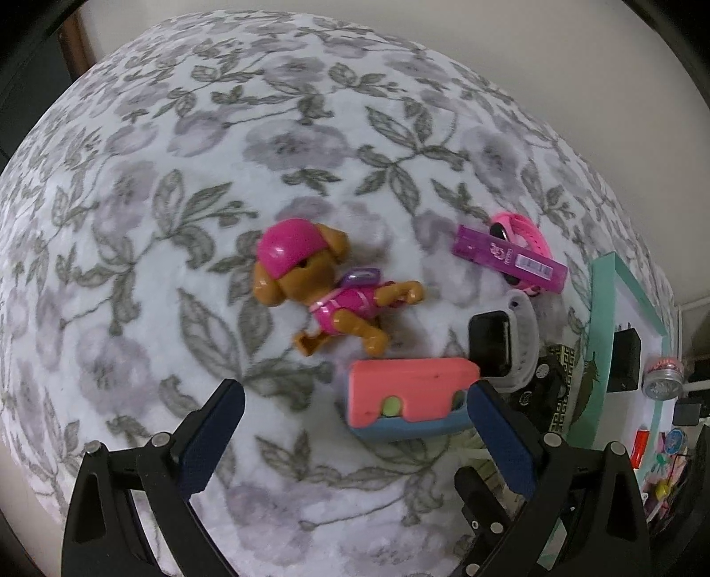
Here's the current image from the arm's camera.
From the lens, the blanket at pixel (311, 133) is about 6.6 inches away.
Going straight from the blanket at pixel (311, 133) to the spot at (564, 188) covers 10.2 inches.
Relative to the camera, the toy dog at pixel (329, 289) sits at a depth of 4.8 inches.
